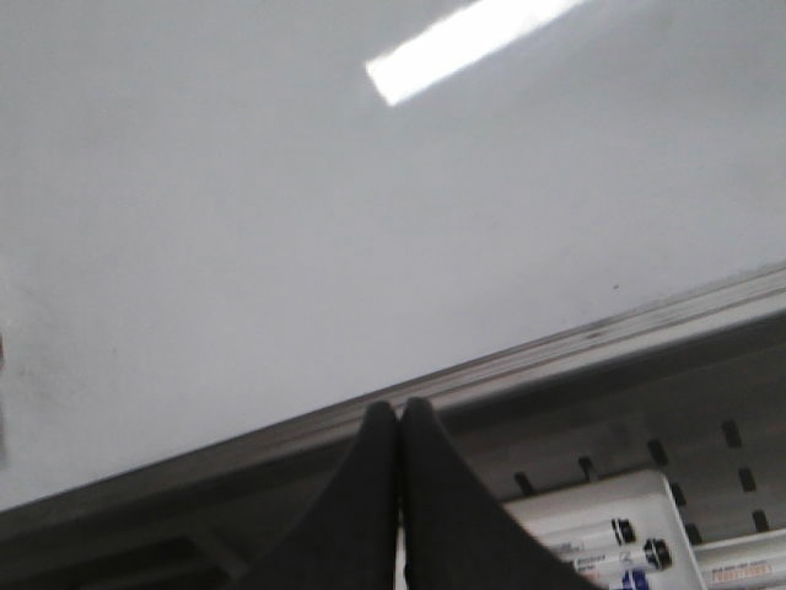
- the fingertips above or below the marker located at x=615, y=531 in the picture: above
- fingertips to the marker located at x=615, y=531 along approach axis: 17.6 centimeters
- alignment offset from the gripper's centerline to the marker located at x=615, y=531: right 12.7 centimeters and down 18.6 centimeters
